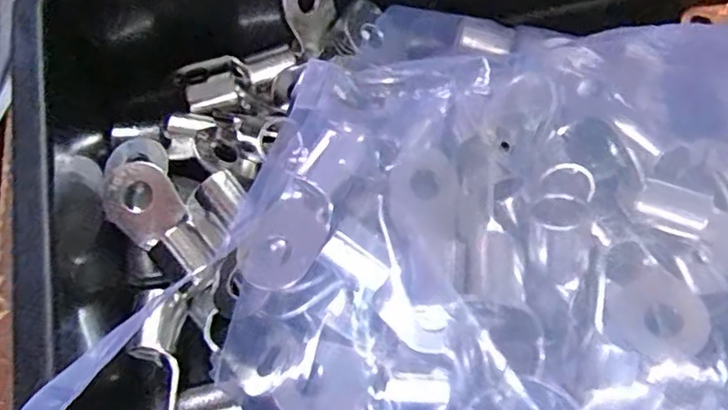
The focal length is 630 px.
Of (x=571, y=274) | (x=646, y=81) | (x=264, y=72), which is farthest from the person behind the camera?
(x=264, y=72)

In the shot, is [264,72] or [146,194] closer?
[146,194]

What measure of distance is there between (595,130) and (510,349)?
0.076 meters

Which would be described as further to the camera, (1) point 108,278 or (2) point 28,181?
(1) point 108,278

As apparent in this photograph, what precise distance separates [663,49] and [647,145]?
0.029m

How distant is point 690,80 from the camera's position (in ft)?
0.627

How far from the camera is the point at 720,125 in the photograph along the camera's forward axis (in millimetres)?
189

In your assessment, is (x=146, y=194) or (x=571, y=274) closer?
(x=571, y=274)

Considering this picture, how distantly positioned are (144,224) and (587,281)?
0.466 feet

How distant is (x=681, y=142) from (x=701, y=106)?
0.039 ft

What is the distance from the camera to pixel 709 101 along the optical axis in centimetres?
18.9

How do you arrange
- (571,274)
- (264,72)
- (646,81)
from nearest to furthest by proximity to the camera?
(571,274) < (646,81) < (264,72)

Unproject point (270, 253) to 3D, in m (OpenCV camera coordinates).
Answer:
(-0.028, 0.015, 0.192)

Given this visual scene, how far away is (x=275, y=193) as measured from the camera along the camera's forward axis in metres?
0.200

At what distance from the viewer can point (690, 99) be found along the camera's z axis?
192 millimetres

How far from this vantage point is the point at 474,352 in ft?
0.590

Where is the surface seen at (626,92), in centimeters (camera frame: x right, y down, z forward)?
(8.3, -3.6, 20.1)

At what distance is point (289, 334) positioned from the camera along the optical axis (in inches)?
7.51

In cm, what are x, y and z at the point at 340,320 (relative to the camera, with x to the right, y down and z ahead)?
(-0.7, 3.5, 19.4)

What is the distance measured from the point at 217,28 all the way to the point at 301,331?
13.8cm

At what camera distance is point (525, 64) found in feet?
0.698

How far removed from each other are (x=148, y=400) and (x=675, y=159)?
0.601 feet

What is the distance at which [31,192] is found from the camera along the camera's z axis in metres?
0.176
